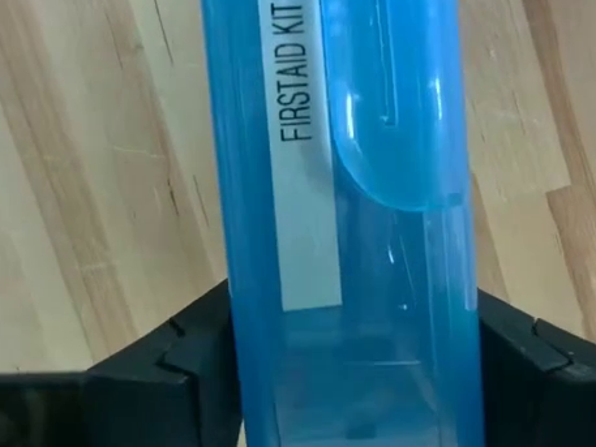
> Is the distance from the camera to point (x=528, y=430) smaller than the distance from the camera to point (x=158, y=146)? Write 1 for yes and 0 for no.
1
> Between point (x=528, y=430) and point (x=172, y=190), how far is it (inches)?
Just about 7.0 inches.
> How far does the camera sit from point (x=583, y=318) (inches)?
About 8.0 inches from the camera.
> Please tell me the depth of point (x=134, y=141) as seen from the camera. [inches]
8.1 inches.
